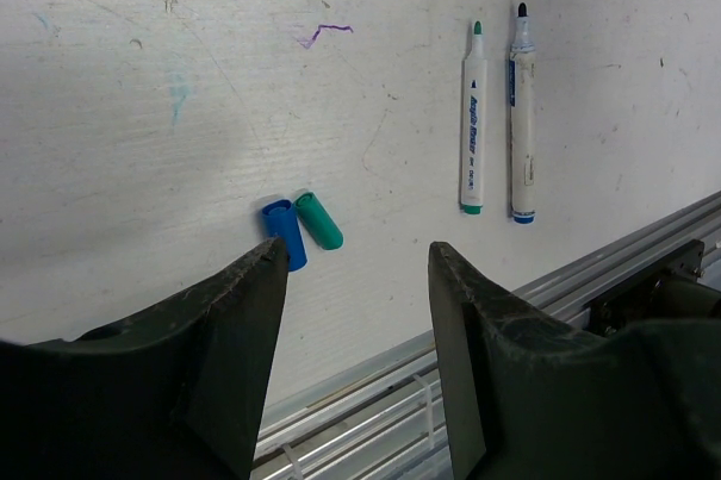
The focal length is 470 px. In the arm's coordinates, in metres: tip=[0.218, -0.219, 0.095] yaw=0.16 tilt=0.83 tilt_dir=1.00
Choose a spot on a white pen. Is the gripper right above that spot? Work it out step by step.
White pen: pixel (522, 48)
Spot straight below the gripper: (255, 192)
Gap right in the image ≈ 0.160 m
Gap up in the image ≈ 0.063 m
Image right, in the arm's axes = (cos(yaw), sin(yaw)) = (cos(0.16), sin(0.16)) = (0.987, 0.159)
Image up, in the arm's axes = (-sin(yaw), cos(yaw)) = (-0.159, 0.987)
Move = gap right × image right + gap up × image up = 0.160 × (0.987, 0.159) + 0.063 × (-0.159, 0.987) = (0.148, 0.088) m
New position = tip + move = (0.218, -0.219) + (0.148, 0.088) = (0.366, -0.131) m
Length of the move = √(0.148² + 0.088²) = 0.172 m
Lined up (within 0.02 m)? 0.172 ≥ 0.02, so no
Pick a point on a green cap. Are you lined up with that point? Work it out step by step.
Green cap: pixel (311, 211)
Spot straight below the gripper: (255, 192)
Gap right in the image ≈ 0.023 m
Gap up in the image ≈ -0.012 m
Image right, in the arm's axes = (cos(yaw), sin(yaw)) = (cos(0.16), sin(0.16)) = (0.987, 0.159)
Image up, in the arm's axes = (-sin(yaw), cos(yaw)) = (-0.159, 0.987)
Move = gap right × image right + gap up × image up = 0.023 × (0.987, 0.159) + (-0.012) × (-0.159, 0.987) = (0.025, -0.008) m
New position = tip + move = (0.218, -0.219) + (0.025, -0.008) = (0.243, -0.227) m
Length of the move = √(0.025² + (-0.008)²) = 0.026 m
Lined up (within 0.02 m)? 0.026 ≥ 0.02, so no
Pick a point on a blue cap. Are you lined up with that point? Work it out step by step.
Blue cap: pixel (279, 214)
Spot straight below the gripper: (255, 192)
Gap right in the image ≈ 0.006 m
Gap up in the image ≈ -0.009 m
Image right, in the arm's axes = (cos(yaw), sin(yaw)) = (cos(0.16), sin(0.16)) = (0.987, 0.159)
Image up, in the arm's axes = (-sin(yaw), cos(yaw)) = (-0.159, 0.987)
Move = gap right × image right + gap up × image up = 0.006 × (0.987, 0.159) + (-0.009) × (-0.159, 0.987) = (0.007, -0.008) m
New position = tip + move = (0.218, -0.219) + (0.007, -0.008) = (0.225, -0.227) m
Length of the move = √(0.007² + (-0.008)²) = 0.011 m
Lined up (within 0.02 m)? 0.011 < 0.02, so yes
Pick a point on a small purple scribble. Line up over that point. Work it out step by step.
Small purple scribble: pixel (340, 27)
Spot straight below the gripper: (255, 192)
Gap right in the image ≈ 0.046 m
Gap up in the image ≈ 0.072 m
Image right, in the arm's axes = (cos(yaw), sin(yaw)) = (cos(0.16), sin(0.16)) = (0.987, 0.159)
Image up, in the arm's axes = (-sin(yaw), cos(yaw)) = (-0.159, 0.987)
Move = gap right × image right + gap up × image up = 0.046 × (0.987, 0.159) + 0.072 × (-0.159, 0.987) = (0.034, 0.078) m
New position = tip + move = (0.218, -0.219) + (0.034, 0.078) = (0.252, -0.141) m
Length of the move = √(0.034² + 0.078²) = 0.085 m
Lined up before moving (within 0.02 m)? 0.085 ≥ 0.02, so no
